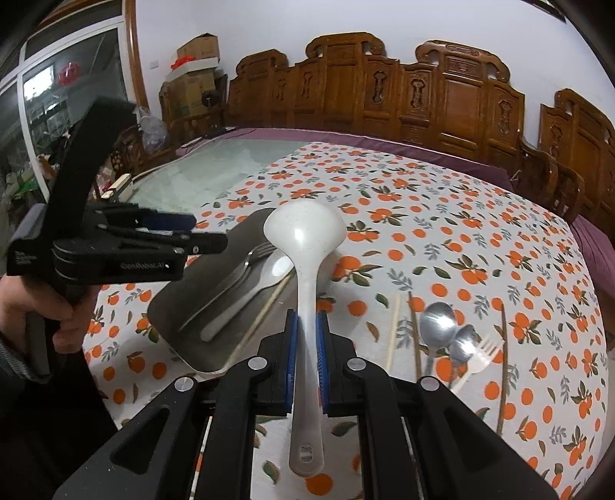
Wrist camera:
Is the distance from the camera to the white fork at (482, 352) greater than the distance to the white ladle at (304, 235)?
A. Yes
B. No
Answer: A
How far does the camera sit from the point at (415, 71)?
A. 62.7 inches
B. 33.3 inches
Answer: B
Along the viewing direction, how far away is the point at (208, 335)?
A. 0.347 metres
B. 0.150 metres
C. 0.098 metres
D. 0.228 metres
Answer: D
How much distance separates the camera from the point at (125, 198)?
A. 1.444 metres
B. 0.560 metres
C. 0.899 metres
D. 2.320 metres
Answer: B
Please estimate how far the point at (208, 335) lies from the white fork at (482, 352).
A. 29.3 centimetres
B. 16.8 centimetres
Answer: A
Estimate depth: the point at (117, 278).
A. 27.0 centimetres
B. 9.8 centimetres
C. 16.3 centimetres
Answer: B
